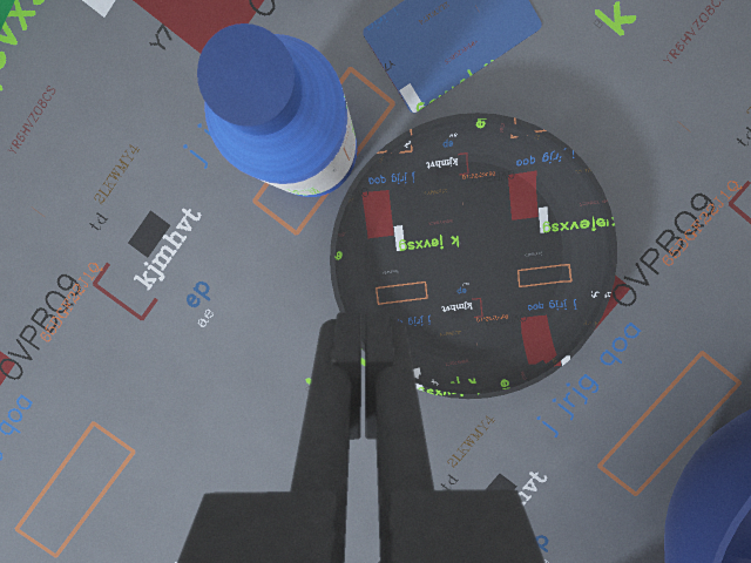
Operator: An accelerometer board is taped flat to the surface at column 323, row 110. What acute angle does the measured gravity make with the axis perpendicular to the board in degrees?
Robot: 57°
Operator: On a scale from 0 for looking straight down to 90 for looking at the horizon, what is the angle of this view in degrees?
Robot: 7°
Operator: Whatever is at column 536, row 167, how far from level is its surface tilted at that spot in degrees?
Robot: 29°
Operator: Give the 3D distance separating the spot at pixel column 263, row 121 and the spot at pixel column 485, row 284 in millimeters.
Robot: 160 mm
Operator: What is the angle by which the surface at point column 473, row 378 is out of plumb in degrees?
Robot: 52°
